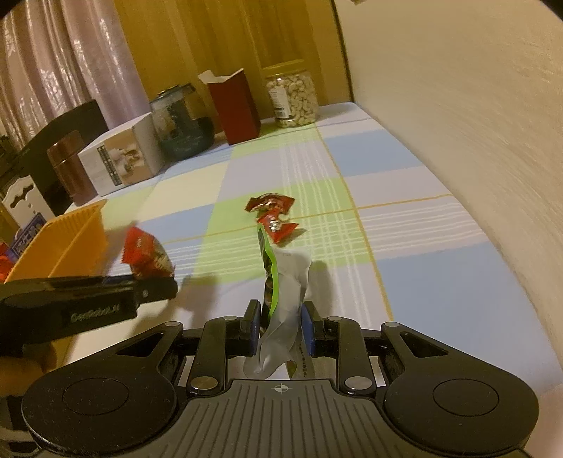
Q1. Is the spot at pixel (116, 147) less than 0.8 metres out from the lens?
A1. Yes

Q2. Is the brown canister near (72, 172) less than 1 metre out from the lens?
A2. Yes

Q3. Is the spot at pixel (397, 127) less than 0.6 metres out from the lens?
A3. Yes

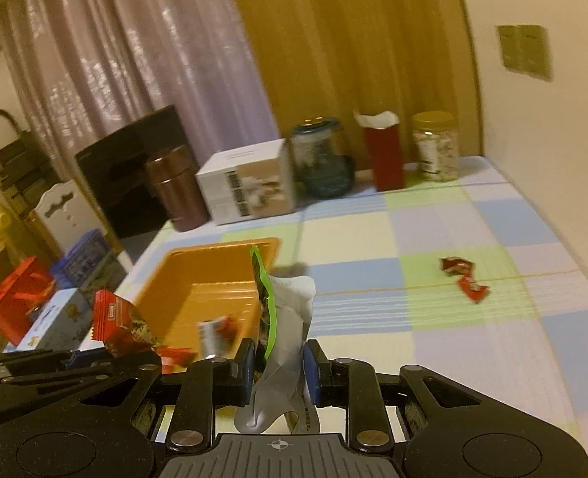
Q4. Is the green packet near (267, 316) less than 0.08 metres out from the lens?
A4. No

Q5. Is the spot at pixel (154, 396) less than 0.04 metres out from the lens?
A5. No

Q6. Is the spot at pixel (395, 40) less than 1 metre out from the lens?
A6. Yes

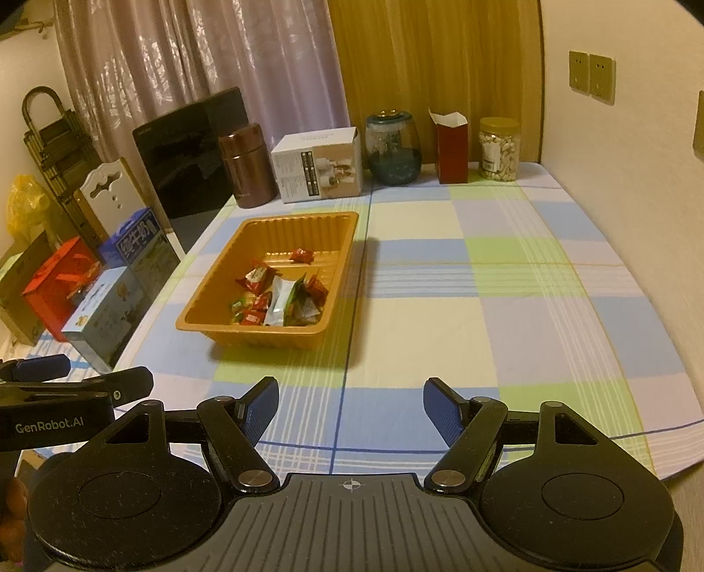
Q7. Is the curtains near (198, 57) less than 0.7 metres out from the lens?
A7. No

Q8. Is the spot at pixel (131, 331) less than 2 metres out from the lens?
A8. Yes

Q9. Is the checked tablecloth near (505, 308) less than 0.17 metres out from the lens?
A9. No

